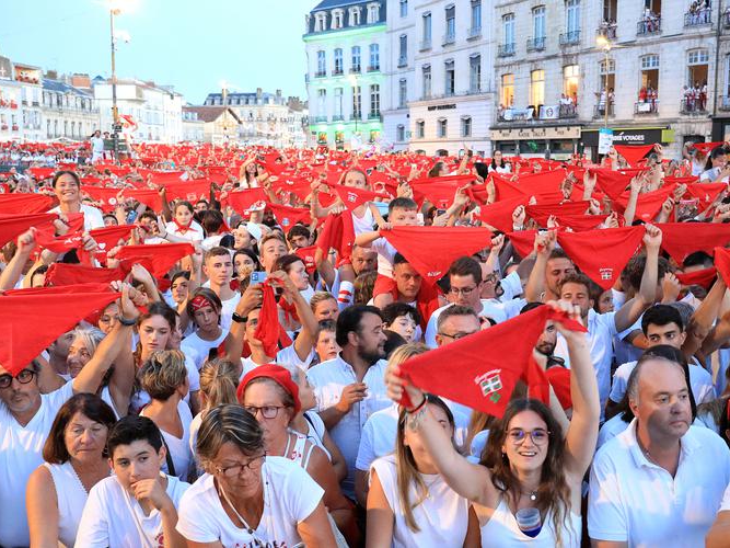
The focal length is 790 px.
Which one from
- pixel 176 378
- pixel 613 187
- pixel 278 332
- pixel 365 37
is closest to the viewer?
pixel 176 378

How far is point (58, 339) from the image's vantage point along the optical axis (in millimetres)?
5694

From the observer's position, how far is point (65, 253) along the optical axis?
8.74 m

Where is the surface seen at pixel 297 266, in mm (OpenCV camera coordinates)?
(-580, -61, 6838)

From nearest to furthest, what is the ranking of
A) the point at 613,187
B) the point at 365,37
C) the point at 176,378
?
the point at 176,378, the point at 613,187, the point at 365,37

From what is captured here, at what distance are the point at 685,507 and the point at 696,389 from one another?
1492 millimetres

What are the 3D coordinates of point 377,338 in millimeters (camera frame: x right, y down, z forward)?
(85, 439, 5398)

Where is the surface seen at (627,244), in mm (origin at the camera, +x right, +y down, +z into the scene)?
(2315, -256, 6794)

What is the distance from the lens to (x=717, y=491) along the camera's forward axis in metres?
3.67

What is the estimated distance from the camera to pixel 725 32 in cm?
3020

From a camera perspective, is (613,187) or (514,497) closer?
(514,497)

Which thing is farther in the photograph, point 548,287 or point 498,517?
point 548,287

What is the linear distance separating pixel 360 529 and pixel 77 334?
8.07 feet

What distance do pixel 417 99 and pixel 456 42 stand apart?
576 cm

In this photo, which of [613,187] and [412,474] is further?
[613,187]

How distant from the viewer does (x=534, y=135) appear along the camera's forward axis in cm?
4039

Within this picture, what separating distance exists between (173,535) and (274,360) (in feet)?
6.97

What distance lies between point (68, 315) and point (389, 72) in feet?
181

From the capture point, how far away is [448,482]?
11.3 ft

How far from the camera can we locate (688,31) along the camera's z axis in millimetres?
31407

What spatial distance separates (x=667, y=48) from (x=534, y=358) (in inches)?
1284

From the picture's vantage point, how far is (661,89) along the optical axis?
32.9 meters

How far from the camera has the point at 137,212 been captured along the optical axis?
13.5m
